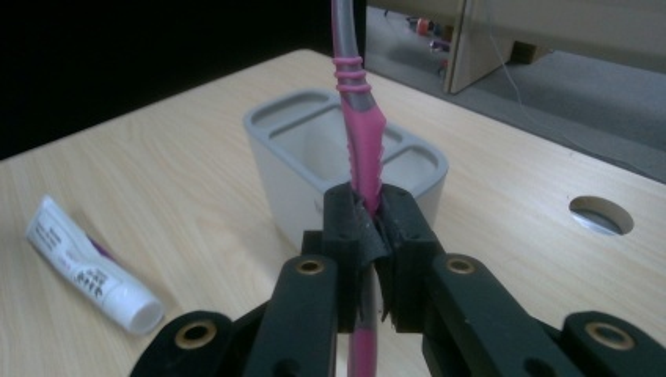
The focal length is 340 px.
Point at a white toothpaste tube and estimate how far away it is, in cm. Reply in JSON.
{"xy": [77, 256], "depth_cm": 27.9}
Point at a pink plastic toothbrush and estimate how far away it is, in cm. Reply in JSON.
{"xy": [363, 117], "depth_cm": 8.4}
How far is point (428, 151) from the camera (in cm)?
21.3
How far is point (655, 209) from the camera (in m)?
0.312
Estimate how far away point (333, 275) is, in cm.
6.7
